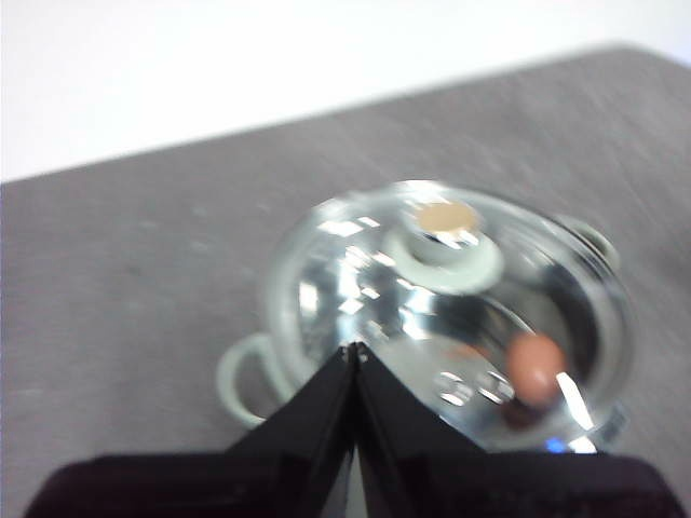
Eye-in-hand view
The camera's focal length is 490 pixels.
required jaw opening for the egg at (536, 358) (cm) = 4.0
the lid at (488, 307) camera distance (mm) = 400
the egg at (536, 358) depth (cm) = 34.0
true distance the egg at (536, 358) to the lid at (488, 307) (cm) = 6.9
